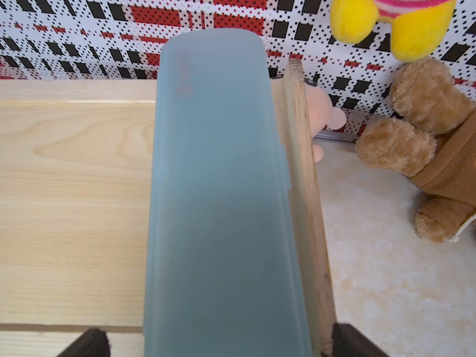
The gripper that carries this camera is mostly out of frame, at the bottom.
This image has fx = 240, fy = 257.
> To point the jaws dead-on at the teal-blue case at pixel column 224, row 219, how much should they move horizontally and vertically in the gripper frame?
right 0.004 m and up 0.023 m
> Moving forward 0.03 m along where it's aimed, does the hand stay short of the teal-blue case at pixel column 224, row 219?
yes
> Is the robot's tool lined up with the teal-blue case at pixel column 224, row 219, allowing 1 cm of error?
no
